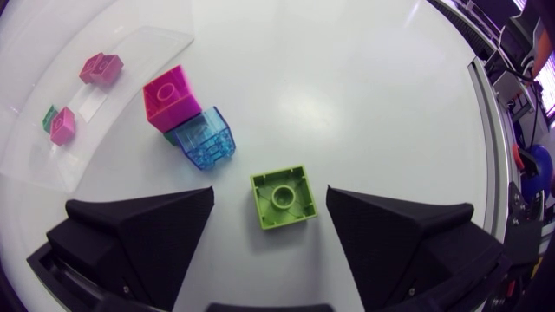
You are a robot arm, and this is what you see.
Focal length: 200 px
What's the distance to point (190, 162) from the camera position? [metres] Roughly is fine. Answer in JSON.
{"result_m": 0.14}

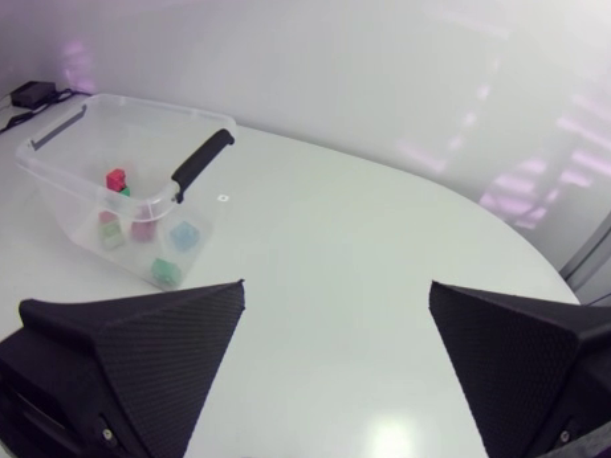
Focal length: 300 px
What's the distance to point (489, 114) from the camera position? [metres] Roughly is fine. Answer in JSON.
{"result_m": 0.54}

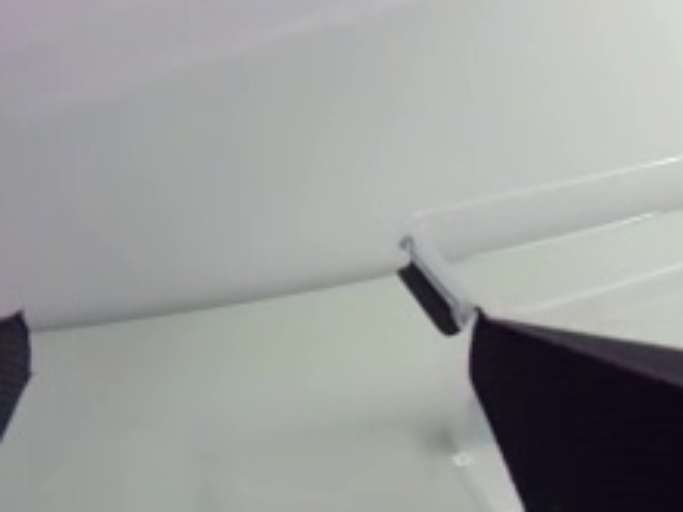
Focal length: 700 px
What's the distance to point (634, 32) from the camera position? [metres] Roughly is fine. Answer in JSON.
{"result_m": 0.84}

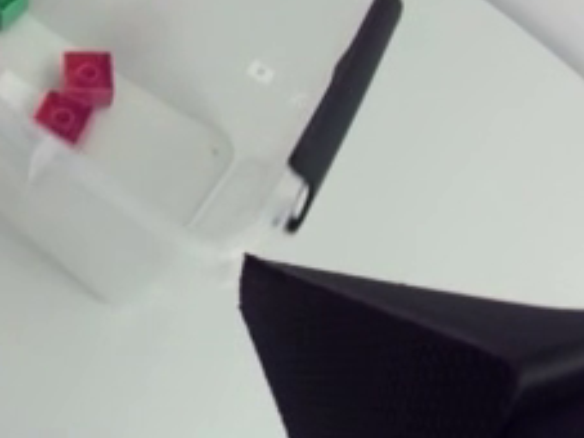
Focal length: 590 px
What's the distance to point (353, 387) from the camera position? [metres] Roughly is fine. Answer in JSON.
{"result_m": 0.09}

